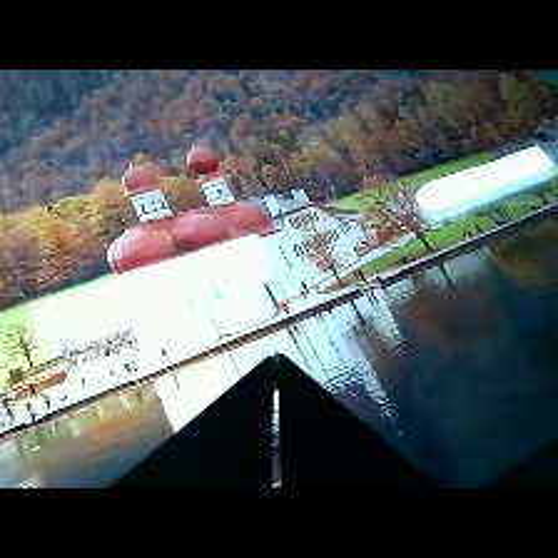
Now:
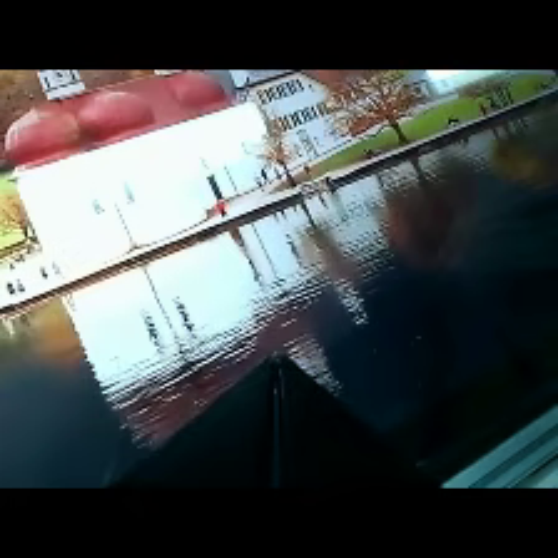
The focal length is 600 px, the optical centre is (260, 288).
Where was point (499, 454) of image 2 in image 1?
out of view
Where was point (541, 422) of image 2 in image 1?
out of view
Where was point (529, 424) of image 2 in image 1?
out of view
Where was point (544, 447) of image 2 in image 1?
out of view
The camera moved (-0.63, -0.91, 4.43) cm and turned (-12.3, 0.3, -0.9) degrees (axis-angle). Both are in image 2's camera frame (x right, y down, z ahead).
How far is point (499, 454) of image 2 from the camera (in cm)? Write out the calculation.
Same point in image 1: out of view, so can't triangulate
Depth: about 49.4 cm
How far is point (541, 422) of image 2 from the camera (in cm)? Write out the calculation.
Same point in image 1: out of view, so can't triangulate
Depth: about 51.2 cm
